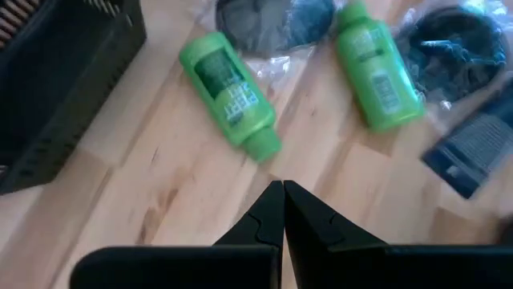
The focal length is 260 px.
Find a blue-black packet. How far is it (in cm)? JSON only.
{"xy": [463, 157], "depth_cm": 19.1}
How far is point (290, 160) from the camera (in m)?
0.193
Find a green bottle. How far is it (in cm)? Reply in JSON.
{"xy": [243, 112], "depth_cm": 17.4}
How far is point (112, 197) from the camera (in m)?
0.183
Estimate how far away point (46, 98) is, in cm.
19.3
